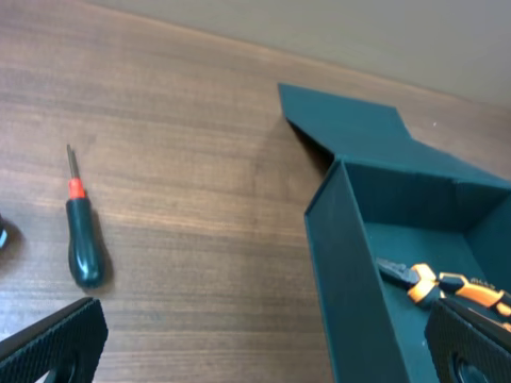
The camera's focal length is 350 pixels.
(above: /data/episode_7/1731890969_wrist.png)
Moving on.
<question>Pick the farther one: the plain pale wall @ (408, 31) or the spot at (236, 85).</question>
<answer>plain pale wall @ (408, 31)</answer>
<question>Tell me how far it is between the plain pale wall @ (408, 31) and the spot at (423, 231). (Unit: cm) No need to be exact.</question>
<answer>36</answer>
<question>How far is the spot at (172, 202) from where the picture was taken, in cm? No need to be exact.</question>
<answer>31</answer>
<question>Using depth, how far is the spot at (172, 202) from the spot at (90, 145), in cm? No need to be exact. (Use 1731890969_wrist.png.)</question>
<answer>10</answer>
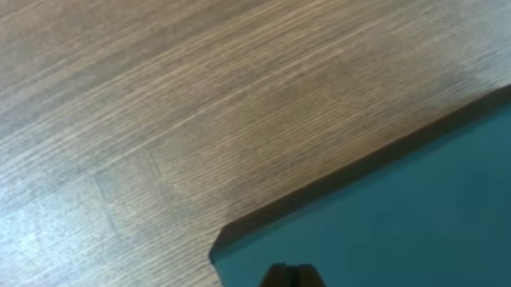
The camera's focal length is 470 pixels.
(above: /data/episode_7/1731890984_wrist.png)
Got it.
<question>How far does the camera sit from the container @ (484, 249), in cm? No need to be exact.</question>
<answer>21</answer>
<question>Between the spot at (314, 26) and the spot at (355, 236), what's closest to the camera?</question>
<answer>spot at (355, 236)</answer>
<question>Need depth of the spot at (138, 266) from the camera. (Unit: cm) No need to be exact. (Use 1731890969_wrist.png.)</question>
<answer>26</answer>
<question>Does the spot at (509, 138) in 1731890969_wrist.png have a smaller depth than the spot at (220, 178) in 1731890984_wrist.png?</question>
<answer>nope</answer>
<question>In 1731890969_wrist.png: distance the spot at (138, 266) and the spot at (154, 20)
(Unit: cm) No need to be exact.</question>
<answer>42</answer>
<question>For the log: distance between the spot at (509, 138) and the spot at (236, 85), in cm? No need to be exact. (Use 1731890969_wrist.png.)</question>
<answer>49</answer>
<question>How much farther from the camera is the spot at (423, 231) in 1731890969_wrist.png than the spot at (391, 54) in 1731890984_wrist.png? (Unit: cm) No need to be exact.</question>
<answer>8</answer>
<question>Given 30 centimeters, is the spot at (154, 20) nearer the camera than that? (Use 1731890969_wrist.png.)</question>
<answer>nope</answer>
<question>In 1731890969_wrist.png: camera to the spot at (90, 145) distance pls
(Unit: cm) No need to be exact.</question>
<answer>33</answer>
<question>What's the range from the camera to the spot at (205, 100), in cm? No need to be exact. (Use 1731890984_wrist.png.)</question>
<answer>29</answer>
